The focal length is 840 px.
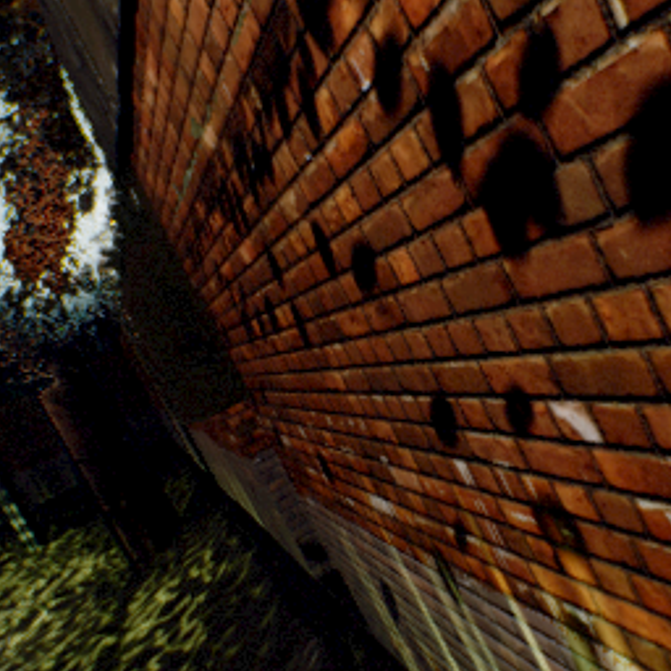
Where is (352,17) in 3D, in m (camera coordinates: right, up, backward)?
(0.04, 0.59, -1.62)

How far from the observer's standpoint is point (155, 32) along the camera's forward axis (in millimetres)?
3080

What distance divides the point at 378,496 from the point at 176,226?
2142 millimetres

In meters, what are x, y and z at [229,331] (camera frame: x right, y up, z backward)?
(-0.60, 0.01, -5.00)

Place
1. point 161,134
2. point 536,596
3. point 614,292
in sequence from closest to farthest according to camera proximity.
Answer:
1. point 614,292
2. point 536,596
3. point 161,134

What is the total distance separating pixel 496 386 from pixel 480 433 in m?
0.26

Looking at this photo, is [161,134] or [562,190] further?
[161,134]

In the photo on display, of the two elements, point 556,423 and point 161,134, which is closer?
point 556,423

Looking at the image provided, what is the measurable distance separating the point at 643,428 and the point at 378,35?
0.84 m

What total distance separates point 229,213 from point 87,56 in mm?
1321

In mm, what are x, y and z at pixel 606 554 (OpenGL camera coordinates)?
(577, -464, -1703)

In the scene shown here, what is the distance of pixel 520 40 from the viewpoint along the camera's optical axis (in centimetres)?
118

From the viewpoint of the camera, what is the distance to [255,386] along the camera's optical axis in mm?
5141

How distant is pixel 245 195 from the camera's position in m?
3.05

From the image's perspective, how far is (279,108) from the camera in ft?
7.41

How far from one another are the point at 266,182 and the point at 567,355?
149 centimetres

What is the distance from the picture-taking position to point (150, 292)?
8.28m

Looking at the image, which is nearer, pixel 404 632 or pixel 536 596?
pixel 536 596

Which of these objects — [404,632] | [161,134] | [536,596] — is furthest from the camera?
[404,632]

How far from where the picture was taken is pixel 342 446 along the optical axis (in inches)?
144

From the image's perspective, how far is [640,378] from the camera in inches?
50.6

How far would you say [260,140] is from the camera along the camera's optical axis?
255cm

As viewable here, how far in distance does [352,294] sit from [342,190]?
1.38 ft
